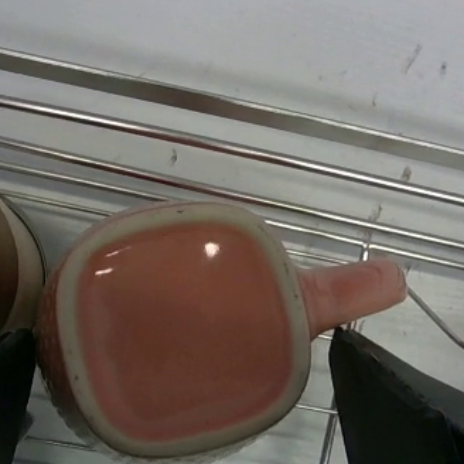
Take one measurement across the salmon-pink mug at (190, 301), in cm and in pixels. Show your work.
Real span ≈ 5.8 cm
Endpoints: (108, 218), (293, 405)
Span in the image = √((293 - 108)² + (405 - 218)²) = 263 px
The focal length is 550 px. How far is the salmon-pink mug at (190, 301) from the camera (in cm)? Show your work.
Distance from the camera = focal length · real span / span in the image = 550 · 5.8 / 263 = 12.1 cm
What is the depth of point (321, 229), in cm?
24.9
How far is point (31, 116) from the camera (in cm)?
23.5
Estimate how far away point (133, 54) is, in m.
0.240
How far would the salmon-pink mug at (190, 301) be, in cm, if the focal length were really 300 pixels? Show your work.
Distance from the camera = focal length · real span / span in the image = 300 · 5.8 / 263 = 6.6 cm
